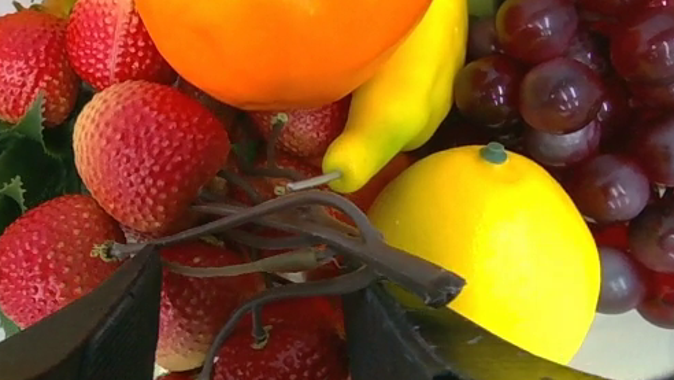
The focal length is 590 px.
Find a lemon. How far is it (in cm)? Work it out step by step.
Location: (477, 211)
Edges: (421, 160), (587, 330)
Span in pixels = √((587 − 421)² + (330 − 160)²) = 238 px
True span ≈ 5.7 cm
Distance from the camera = focal length × true span ÷ span in pixels = 590 × 5.7 ÷ 238 = 14.1 cm
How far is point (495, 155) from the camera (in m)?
0.15
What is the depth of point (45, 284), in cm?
14.4
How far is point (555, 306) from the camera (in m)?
0.14
